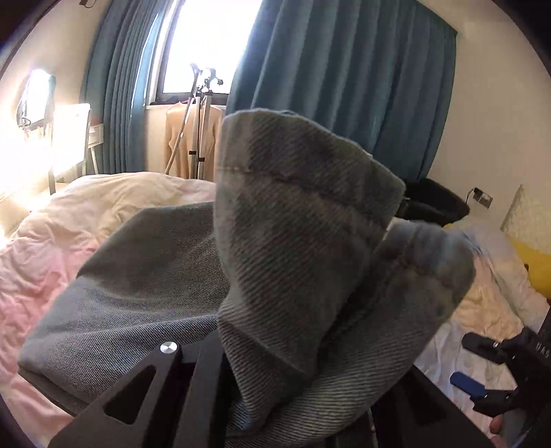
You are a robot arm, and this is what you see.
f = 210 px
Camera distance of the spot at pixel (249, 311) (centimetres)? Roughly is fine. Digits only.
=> 5
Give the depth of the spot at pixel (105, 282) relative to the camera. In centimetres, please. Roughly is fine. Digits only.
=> 12
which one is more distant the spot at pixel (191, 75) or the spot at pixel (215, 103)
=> spot at pixel (215, 103)
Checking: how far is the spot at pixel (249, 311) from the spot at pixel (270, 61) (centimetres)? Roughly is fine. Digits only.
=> 150
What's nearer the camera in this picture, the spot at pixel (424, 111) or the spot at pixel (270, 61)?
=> spot at pixel (270, 61)
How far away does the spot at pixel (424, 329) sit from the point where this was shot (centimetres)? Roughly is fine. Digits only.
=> 4
